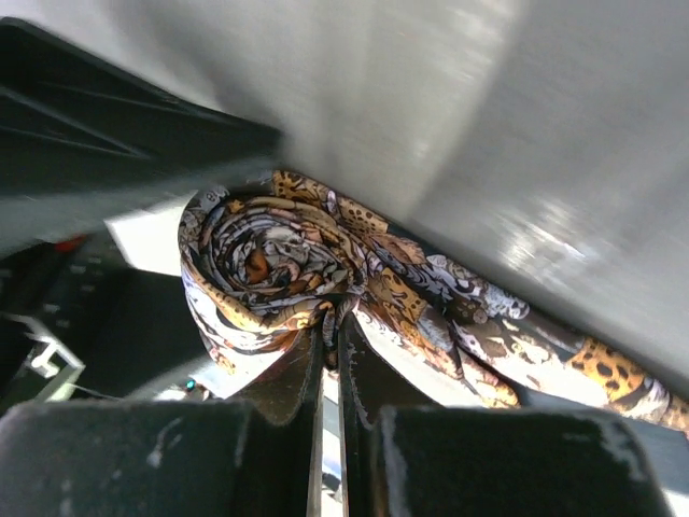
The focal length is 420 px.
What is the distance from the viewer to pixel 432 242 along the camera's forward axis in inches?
4.89

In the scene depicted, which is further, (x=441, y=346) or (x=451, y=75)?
(x=441, y=346)

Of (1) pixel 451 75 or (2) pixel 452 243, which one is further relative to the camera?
(2) pixel 452 243

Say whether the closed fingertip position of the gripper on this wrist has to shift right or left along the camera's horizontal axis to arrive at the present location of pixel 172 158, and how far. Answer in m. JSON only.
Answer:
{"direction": "left", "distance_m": 0.042}

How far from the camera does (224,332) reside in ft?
0.456

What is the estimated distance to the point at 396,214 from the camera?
0.123 m

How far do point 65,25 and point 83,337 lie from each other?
0.410 feet

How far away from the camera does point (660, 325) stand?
0.332 ft

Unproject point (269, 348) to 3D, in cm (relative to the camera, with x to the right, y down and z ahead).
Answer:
(-2.4, 2.8, 13.8)

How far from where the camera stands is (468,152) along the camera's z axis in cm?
9.3

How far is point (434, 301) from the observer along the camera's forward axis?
143 mm

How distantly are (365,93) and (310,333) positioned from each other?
6.4 cm

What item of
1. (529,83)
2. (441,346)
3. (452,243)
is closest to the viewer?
(529,83)

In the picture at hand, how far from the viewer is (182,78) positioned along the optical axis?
0.417ft

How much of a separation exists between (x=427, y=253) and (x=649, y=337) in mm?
61

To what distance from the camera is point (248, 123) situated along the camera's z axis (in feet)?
0.404

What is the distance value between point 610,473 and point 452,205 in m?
0.083

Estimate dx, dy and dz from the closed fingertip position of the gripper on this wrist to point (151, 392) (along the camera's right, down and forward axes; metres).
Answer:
(-0.077, 0.035, 0.027)

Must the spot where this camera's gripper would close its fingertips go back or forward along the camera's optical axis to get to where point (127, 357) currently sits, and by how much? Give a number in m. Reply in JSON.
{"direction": "forward", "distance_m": 0.034}

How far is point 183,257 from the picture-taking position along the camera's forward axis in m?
0.134

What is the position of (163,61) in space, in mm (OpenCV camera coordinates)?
(-55, -61, 126)

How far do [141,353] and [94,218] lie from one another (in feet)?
0.292

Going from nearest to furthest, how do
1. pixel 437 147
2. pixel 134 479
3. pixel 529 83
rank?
pixel 134 479 < pixel 529 83 < pixel 437 147

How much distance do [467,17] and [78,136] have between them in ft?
0.328

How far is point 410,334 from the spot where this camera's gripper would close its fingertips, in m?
0.029

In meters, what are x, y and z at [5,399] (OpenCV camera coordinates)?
(-0.136, 0.055, 0.168)
